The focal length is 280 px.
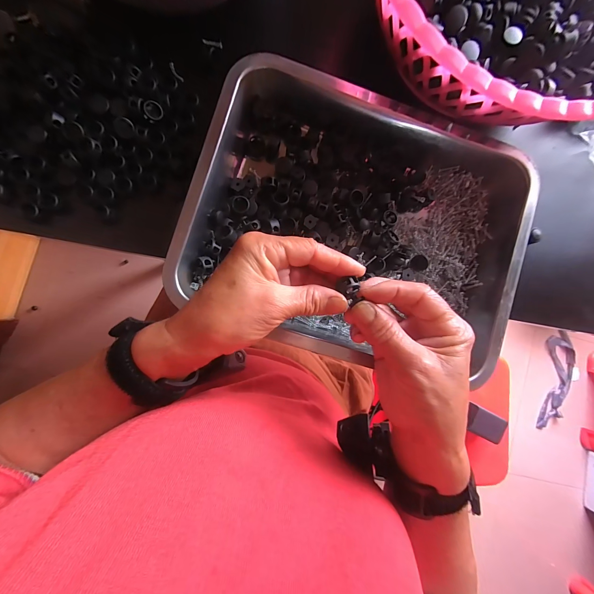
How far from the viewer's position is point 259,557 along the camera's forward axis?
14.2 cm

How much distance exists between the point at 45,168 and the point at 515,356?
5.010ft

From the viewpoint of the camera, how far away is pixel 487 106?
0.771ft

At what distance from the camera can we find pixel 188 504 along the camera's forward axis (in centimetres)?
14.0

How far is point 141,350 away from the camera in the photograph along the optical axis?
7.02 inches

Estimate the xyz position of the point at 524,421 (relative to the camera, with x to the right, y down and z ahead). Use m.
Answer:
(0.958, 0.524, 1.177)

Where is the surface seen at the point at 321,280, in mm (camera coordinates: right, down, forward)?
(20, -13, 221)

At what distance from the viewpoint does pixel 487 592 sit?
125.5cm

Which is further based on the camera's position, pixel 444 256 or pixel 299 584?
pixel 444 256

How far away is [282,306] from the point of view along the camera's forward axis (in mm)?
181

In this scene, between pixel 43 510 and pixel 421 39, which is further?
pixel 421 39

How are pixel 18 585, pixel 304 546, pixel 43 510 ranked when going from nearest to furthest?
pixel 18 585 → pixel 43 510 → pixel 304 546

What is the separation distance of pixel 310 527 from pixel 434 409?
10.4 cm

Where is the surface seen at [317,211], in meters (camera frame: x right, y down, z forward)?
(0.020, -0.085, 0.279)

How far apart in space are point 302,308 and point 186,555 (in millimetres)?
137

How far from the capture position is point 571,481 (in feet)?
3.908

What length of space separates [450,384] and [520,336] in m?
1.313

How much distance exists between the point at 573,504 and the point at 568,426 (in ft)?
1.159

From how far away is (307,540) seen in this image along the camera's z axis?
16.1 centimetres

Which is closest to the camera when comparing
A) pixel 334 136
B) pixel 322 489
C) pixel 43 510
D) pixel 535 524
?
pixel 43 510

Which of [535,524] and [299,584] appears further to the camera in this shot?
[535,524]

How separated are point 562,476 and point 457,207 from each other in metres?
1.563

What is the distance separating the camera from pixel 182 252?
0.773 ft
